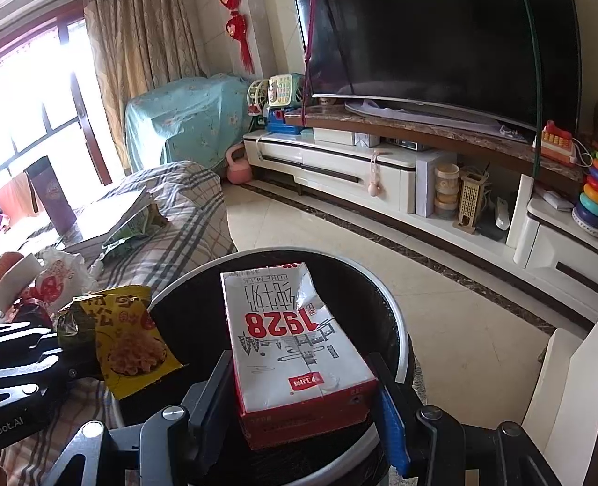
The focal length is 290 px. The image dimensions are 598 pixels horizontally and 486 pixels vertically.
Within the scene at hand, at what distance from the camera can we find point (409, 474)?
53 millimetres

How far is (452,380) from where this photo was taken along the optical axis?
57.1cm

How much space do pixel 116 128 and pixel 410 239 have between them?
2.36 m

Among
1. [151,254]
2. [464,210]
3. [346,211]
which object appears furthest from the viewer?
[346,211]

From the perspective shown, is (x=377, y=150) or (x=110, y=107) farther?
(x=110, y=107)

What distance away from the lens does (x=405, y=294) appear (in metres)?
0.84

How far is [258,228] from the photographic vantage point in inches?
52.41

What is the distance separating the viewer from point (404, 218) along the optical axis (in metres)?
1.05

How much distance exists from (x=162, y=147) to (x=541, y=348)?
1988mm

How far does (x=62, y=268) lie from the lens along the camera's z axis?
0.26 metres

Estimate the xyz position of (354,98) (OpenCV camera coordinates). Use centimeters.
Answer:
(27.4, -73.8, 131.2)

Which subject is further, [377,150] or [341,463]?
[377,150]

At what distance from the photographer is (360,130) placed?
105.7 centimetres

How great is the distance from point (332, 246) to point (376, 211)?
0.25m

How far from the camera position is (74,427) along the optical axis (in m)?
0.14

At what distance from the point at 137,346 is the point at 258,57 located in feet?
6.53

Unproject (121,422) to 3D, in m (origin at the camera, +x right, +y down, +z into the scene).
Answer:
(-0.107, 0.102, 0.122)

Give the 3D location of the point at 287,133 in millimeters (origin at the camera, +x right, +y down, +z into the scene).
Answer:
(-61, -592, 1480)

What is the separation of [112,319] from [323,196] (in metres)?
1.35

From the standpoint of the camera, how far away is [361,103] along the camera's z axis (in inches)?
48.83

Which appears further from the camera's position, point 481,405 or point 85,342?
point 481,405

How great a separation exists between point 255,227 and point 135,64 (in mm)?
1977

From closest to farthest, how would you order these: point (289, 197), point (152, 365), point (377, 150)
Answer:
point (152, 365)
point (377, 150)
point (289, 197)
